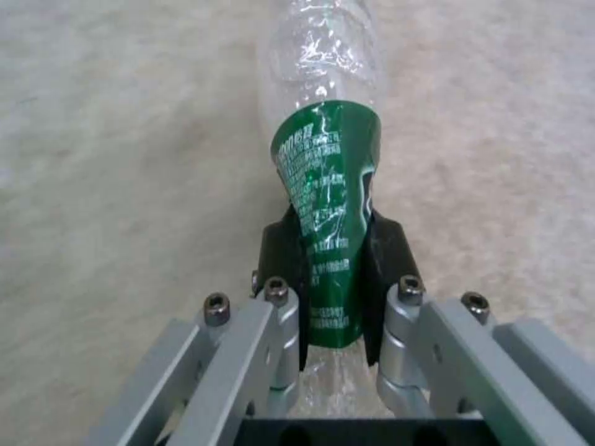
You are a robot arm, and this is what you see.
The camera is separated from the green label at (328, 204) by 0.110 m.
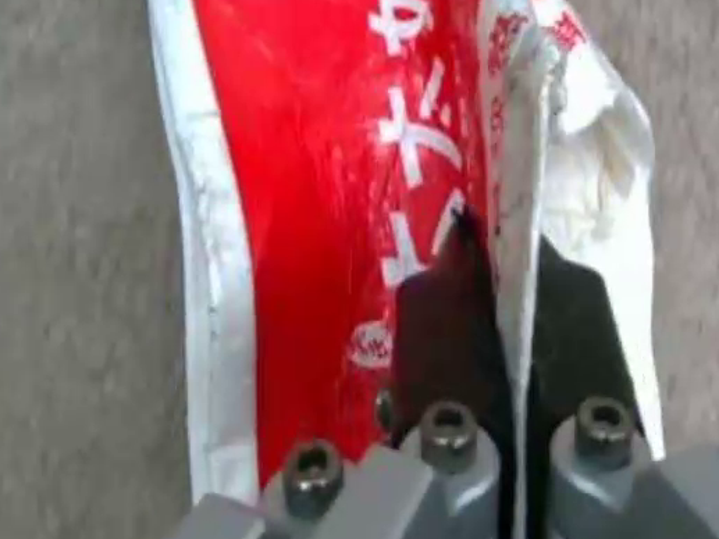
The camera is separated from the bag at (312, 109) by 0.131 m.
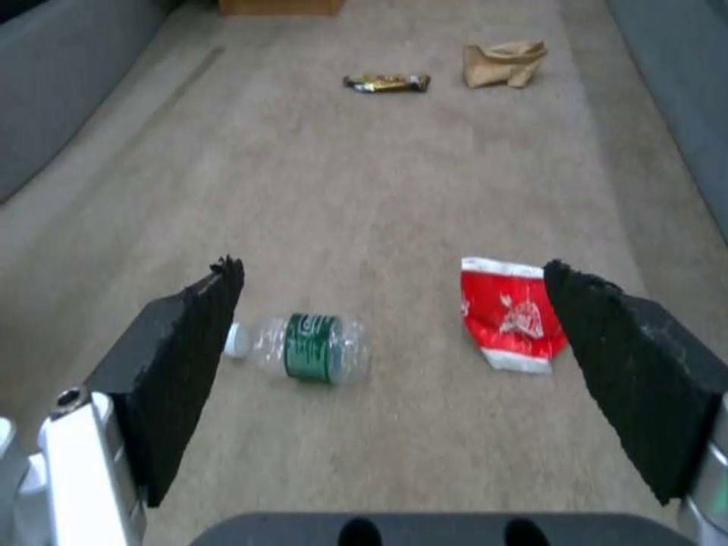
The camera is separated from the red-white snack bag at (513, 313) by 0.424 m.
